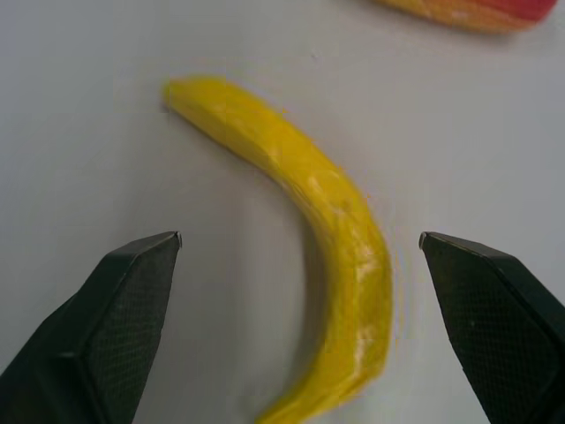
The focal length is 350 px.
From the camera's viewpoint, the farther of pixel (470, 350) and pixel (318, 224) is pixel (318, 224).
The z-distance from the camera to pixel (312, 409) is 0.10 m.
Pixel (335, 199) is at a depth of 0.11 m.
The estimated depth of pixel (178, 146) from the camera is 0.14 m.
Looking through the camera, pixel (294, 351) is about 0.12 m away.
